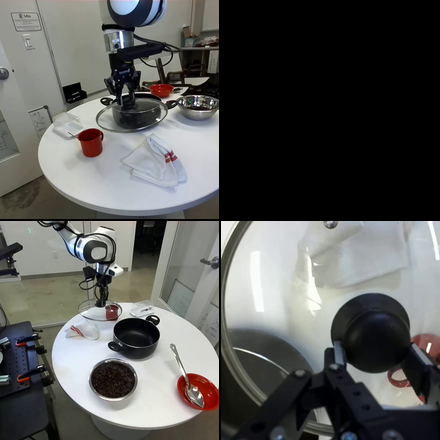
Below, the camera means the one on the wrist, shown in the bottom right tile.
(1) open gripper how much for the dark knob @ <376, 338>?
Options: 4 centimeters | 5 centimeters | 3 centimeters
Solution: 5 centimeters
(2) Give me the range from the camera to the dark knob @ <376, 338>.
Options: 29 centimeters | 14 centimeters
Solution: 14 centimeters
